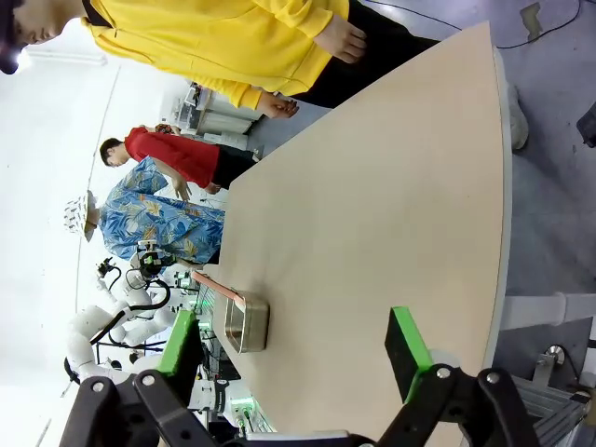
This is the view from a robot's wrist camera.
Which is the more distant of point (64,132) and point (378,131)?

point (64,132)

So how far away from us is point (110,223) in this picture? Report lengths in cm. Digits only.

159

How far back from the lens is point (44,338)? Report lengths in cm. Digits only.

367

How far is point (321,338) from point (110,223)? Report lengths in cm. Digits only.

153

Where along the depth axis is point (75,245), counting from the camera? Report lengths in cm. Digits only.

395

